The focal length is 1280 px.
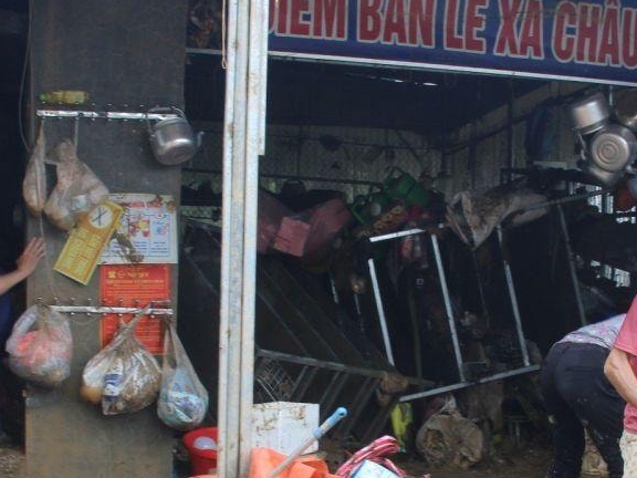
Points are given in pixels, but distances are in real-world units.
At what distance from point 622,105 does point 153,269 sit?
142 inches

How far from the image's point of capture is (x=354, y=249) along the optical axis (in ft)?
31.8

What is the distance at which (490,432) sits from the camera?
9.49 m

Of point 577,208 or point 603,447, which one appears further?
point 577,208

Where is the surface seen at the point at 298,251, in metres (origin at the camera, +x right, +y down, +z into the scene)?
(-0.15, 0.10, 9.54)

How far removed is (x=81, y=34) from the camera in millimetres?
7181

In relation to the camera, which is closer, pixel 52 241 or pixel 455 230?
pixel 52 241

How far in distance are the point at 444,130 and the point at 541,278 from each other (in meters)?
2.05

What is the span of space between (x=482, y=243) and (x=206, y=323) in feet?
7.45

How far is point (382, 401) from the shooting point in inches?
360

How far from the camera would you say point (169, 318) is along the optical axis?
23.9ft

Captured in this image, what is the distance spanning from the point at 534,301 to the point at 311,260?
2.07 metres

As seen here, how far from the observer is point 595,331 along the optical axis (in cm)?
636

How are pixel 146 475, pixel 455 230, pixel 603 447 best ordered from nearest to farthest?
pixel 603 447 → pixel 146 475 → pixel 455 230

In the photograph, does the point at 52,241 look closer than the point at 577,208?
Yes

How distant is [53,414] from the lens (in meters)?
7.19

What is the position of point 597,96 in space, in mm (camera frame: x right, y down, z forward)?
(1938, -980, 8899)

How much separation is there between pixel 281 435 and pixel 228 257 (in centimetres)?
85

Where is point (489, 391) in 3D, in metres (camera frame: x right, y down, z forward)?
(1.30, 1.15, 9.62)

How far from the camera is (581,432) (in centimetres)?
647

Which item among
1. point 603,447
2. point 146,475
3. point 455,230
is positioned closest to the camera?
point 603,447

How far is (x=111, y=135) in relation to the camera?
7.24 meters

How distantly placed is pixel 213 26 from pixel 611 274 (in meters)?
4.20
